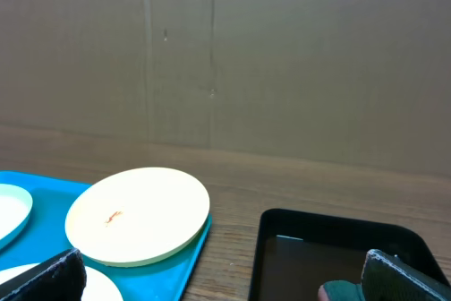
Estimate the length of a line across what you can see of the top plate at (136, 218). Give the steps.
Real size ≈ 18.1 cm
Opposite edges: (66, 233), (209, 201)
Size in the image = √((209 - 66)² + (233 - 201)²) = 147 px
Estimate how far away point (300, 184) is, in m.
0.528
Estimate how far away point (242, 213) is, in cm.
43.8
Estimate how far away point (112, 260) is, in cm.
32.1
